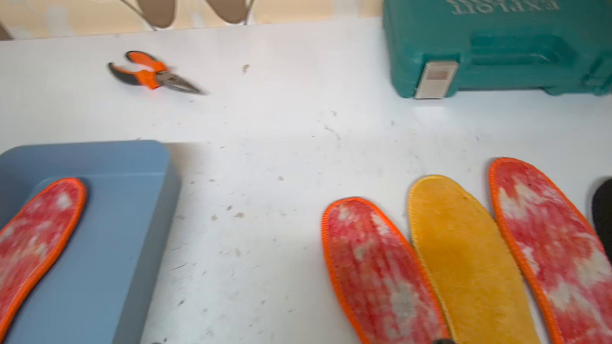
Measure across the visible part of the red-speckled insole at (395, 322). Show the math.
Real size ≈ 6.6 cm
Edge pixels: (359, 338), (438, 305)
Size in pixels = √((438 - 359)² + (338 - 305)²) = 86 px
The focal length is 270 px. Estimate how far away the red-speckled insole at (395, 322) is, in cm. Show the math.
Depth = focal length × real size / size in pixels = 270 × 6.6 / 86 = 20.7 cm
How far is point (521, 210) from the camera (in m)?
0.242
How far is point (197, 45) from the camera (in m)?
0.432
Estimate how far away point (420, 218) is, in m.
0.249
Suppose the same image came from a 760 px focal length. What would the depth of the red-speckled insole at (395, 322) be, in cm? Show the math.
Depth = focal length × real size / size in pixels = 760 × 6.6 / 86 = 58.3 cm
